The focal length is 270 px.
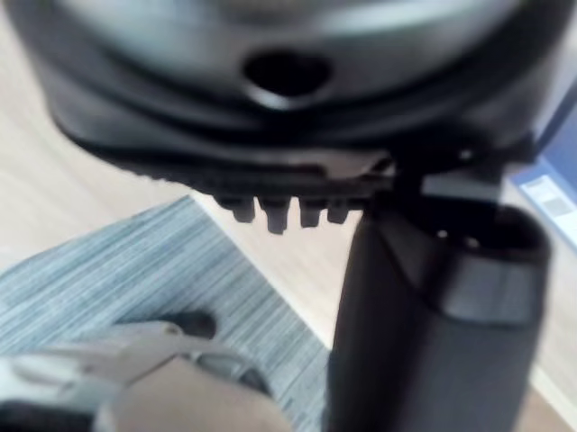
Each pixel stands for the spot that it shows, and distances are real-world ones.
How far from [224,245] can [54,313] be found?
0.31m

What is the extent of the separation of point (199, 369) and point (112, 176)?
39.0 centimetres

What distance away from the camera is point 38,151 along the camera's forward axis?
288 mm

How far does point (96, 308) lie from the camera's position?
496mm

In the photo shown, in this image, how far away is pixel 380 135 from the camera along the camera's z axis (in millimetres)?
47

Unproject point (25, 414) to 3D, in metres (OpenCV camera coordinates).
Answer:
(-0.069, 0.044, 0.065)

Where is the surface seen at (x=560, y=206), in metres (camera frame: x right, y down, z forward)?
(0.200, -0.023, 0.207)

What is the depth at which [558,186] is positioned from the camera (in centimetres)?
20.4

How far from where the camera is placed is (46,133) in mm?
275

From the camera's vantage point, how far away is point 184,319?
529 mm

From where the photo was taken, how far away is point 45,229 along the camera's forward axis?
411 millimetres

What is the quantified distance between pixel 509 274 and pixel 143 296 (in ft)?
1.96

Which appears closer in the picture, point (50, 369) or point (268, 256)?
point (50, 369)

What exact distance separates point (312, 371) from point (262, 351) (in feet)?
0.37

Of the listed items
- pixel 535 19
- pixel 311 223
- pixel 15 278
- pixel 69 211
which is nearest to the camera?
pixel 535 19

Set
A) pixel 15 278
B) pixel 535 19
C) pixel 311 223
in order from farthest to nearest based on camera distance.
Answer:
pixel 15 278, pixel 311 223, pixel 535 19

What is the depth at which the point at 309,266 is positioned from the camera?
0.56 m

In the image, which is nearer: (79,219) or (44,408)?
(44,408)

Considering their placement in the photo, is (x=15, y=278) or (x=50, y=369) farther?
(x=15, y=278)

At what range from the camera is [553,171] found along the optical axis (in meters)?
0.20

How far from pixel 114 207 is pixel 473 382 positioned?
555 millimetres

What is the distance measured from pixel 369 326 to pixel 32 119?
1.191 ft

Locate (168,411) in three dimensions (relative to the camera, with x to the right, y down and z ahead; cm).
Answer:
(-3.8, 5.1, 7.8)
